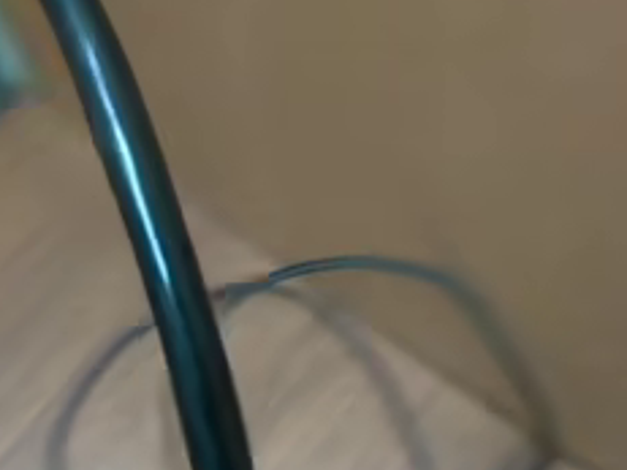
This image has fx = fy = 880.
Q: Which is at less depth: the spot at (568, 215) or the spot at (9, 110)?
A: The spot at (568, 215)
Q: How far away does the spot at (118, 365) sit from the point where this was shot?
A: Approx. 48.4 cm
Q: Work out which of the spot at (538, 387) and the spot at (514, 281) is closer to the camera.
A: The spot at (514, 281)
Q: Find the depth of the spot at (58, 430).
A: Approx. 46.7 cm
